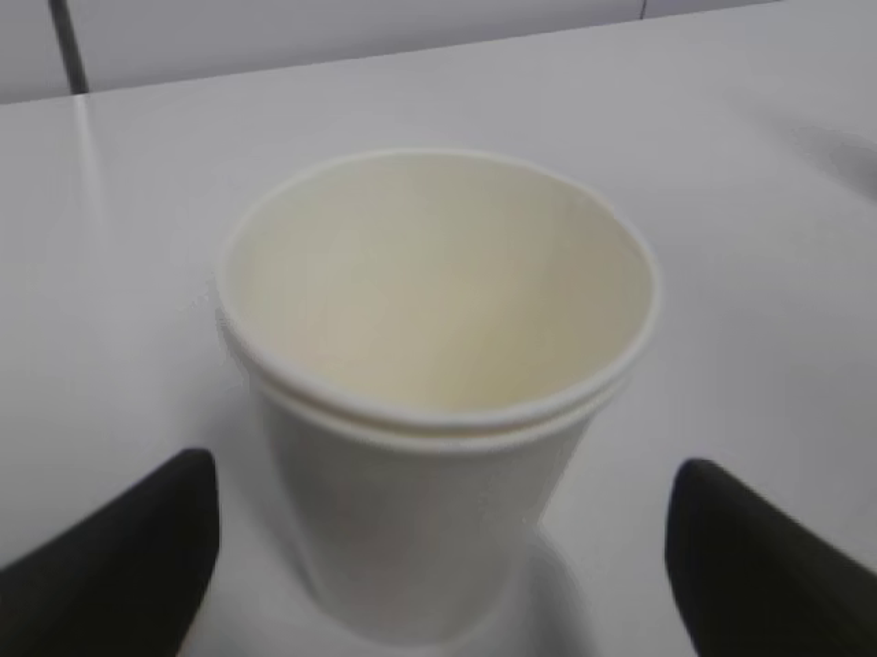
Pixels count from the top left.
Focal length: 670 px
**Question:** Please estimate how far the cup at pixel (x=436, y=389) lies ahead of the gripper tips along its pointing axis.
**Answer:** Ignoring sideways offset, the cup at pixel (x=436, y=389) is ahead of the fingertips along the gripper's axis by 0.058 m.

